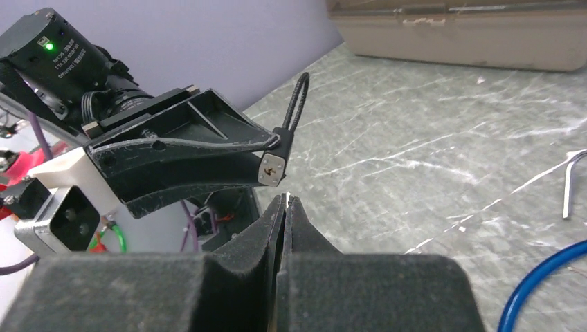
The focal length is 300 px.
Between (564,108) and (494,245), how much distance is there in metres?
0.219

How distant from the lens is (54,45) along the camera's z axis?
0.724ft

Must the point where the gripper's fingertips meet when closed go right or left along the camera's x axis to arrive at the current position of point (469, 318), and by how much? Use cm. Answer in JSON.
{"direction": "right", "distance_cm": 2.3}

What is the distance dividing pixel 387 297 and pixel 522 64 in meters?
0.559

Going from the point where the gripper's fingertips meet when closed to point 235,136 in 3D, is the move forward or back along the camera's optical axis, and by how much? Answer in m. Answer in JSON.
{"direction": "forward", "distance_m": 0.068}

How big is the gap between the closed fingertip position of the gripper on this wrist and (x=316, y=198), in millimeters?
366

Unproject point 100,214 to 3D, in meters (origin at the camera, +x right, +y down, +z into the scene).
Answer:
(-0.155, 0.039, 0.233)

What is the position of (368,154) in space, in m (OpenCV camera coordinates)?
(0.119, -0.017, 0.511)

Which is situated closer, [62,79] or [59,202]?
[59,202]

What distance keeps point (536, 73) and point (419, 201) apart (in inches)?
10.54

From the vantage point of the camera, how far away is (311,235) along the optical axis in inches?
3.65

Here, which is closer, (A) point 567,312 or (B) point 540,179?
(A) point 567,312

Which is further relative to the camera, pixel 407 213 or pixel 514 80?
pixel 514 80

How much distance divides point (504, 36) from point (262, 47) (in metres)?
0.479

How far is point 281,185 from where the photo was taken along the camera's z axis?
1.858 ft

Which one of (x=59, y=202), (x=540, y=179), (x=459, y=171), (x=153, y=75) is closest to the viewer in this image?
(x=59, y=202)

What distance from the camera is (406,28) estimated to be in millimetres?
502

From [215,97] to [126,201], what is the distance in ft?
0.344

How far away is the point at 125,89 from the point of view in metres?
0.270

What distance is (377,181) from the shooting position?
47.5cm

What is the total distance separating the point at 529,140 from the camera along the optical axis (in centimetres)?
40.2

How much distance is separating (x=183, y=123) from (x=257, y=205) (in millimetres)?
351

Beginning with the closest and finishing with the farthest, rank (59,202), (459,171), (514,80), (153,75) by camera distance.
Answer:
(59,202) < (459,171) < (514,80) < (153,75)

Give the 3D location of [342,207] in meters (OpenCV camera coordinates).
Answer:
(0.070, 0.069, 0.478)

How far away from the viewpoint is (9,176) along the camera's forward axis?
42.72 inches

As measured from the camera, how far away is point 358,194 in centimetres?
47.9

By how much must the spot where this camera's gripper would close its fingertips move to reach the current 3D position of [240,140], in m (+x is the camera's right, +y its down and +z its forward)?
(-0.036, -0.036, 0.064)
